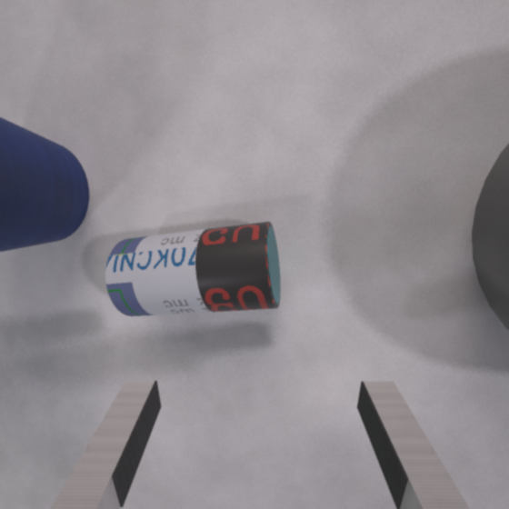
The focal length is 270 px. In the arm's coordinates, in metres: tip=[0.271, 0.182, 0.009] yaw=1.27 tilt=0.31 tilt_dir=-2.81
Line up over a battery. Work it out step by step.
Battery: at (195, 272)
Where the gripper would land: (275, 337)
Offset right in the image ≈ -0.023 m
Offset up in the image ≈ 0.035 m
Image right, in the arm's axes = (cos(yaw), sin(yaw)) = (cos(1.27), sin(1.27)) = (0.296, 0.955)
Image up, in the arm's axes = (-sin(yaw), cos(yaw)) = (-0.955, 0.296)
Move = offset right × image right + offset up × image up = -0.023 × (0.296, 0.955) + 0.035 × (-0.955, 0.296) = (-0.040, -0.012) m
Goal = tip + move = (0.271, 0.182) + (-0.040, -0.012) = (0.231, 0.170) m
Length of the move = √((-0.040)² + (-0.012)²) = 0.042 m
Lined up to begin with (within 0.02 m)? 0.042 ≥ 0.02, so no
